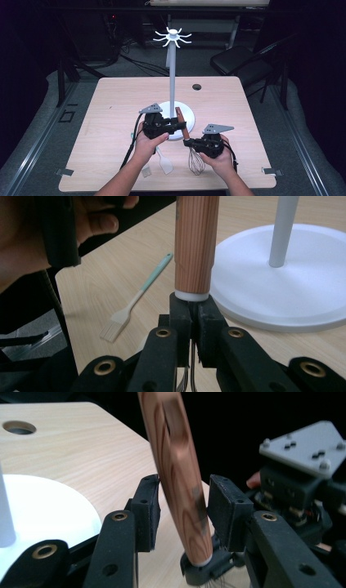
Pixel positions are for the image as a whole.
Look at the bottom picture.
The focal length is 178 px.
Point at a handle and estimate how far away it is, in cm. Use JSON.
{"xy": [179, 465], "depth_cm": 9.0}
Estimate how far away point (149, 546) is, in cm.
8.3
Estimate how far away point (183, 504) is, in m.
0.097
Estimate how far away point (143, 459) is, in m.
0.443
